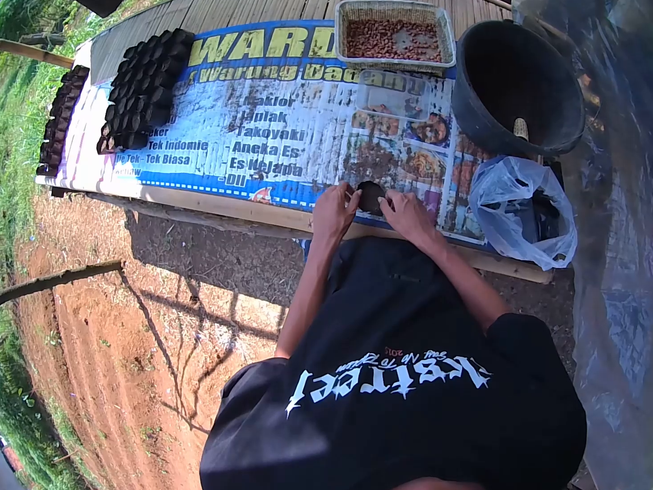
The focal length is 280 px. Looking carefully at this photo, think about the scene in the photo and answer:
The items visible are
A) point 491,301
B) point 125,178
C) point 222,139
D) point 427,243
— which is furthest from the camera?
point 125,178

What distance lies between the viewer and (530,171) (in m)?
0.396

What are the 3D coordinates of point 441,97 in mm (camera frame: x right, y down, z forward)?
(284, -369, 570)

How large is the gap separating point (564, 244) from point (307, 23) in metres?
0.846

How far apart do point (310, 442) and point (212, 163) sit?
698mm

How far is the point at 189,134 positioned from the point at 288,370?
27.59 inches

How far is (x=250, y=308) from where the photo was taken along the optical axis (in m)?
1.504

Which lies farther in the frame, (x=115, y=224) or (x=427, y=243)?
(x=115, y=224)

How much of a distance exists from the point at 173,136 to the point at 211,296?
1.075 metres

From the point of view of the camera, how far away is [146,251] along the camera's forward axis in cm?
157.0

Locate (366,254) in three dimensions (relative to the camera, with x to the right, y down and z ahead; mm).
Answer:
(78, 18, 535)

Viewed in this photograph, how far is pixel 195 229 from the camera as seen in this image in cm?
151.0

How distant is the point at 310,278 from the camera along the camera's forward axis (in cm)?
48.1

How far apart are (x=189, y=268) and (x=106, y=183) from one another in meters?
0.867

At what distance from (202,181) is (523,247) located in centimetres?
80.5

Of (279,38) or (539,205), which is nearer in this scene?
(539,205)

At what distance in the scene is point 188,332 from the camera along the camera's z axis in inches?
64.40

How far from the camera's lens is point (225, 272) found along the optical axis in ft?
4.936

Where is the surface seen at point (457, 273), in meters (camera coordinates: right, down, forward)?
(0.222, 0.046, 0.428)

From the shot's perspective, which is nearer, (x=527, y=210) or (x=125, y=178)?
(x=527, y=210)

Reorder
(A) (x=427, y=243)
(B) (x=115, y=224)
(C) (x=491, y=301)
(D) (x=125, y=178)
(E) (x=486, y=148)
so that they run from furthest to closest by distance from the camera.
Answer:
(B) (x=115, y=224), (D) (x=125, y=178), (E) (x=486, y=148), (A) (x=427, y=243), (C) (x=491, y=301)

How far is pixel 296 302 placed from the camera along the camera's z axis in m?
0.467

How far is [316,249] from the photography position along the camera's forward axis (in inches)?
19.72
